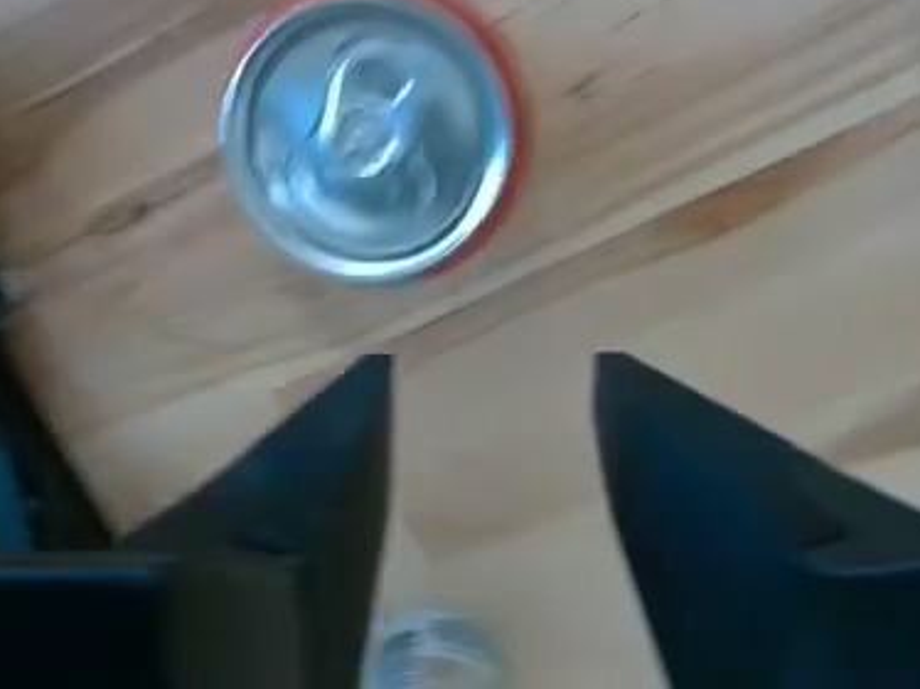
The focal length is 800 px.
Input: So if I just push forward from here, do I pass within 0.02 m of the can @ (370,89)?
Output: no
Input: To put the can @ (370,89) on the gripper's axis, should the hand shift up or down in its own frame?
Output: up
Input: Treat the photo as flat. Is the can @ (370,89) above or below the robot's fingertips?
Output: above
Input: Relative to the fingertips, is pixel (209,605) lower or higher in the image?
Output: lower
